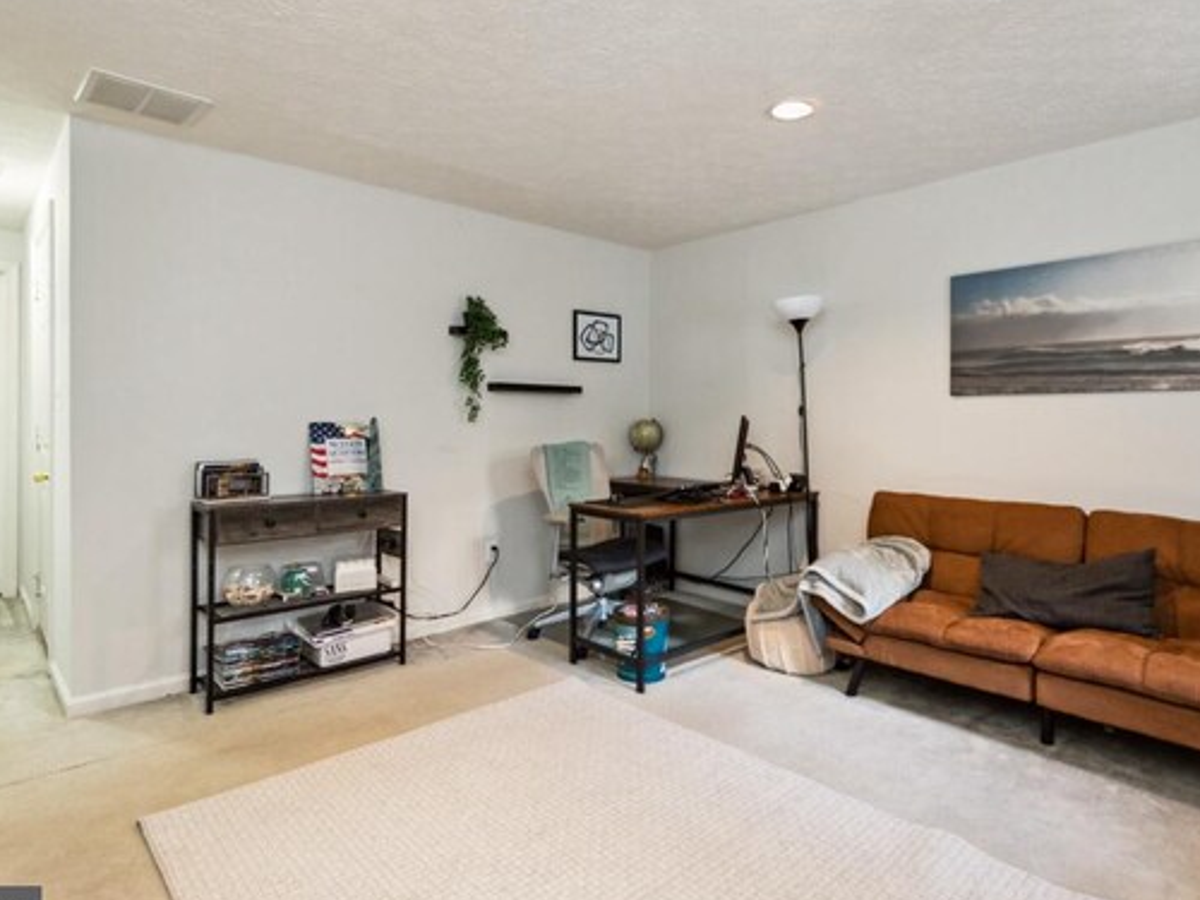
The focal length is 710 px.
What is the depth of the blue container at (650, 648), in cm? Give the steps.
Edges: (647, 603), (647, 685)
Real size ≈ 37.2 cm
Size in the image = 685 − 603 = 82 px
Distance from the camera = focal length × real size / size in the image = 710 × 37.2 / 82 = 322.1 cm
